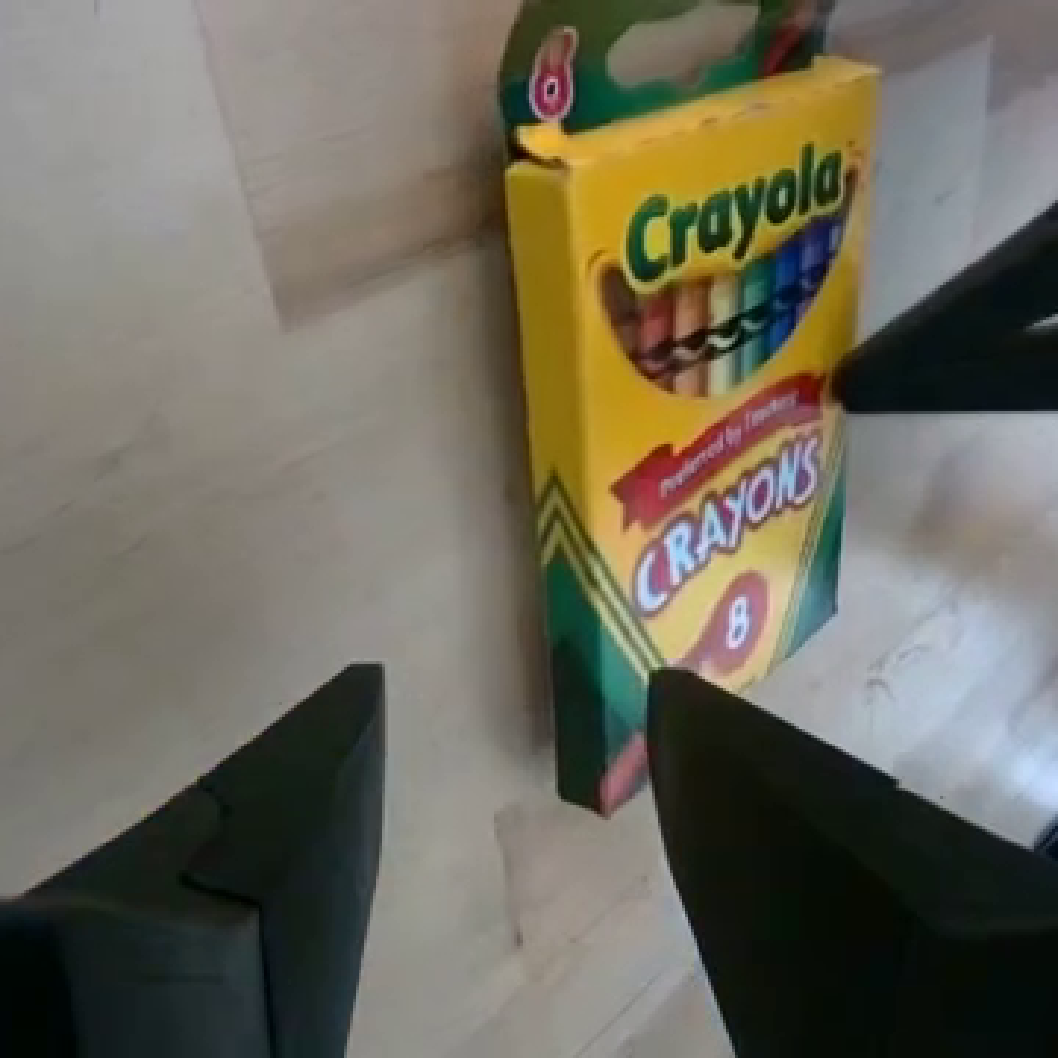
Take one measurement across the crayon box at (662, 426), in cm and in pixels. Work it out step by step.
Physical span ≈ 10.2 cm
Opposite edges: (634, 791), (689, 88)
Span in the image = sqrt((689 - 634)^2 + (791 - 88)^2) = 705 px
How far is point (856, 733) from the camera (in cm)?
23.0
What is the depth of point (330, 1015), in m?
0.079
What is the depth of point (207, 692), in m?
0.110
